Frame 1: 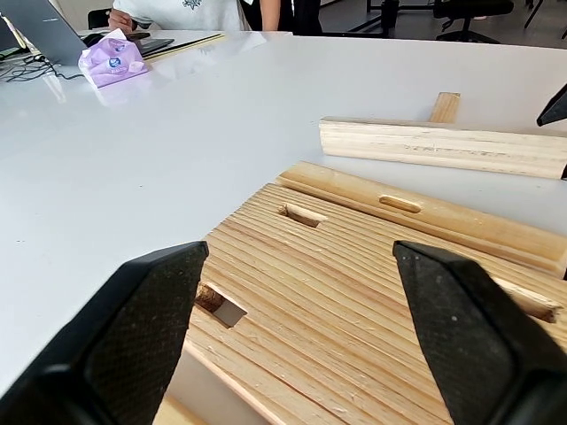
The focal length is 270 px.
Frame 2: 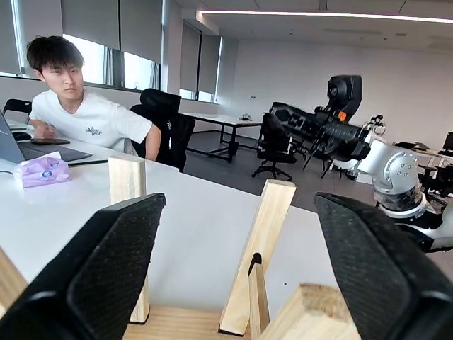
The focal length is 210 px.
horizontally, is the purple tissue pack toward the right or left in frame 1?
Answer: left
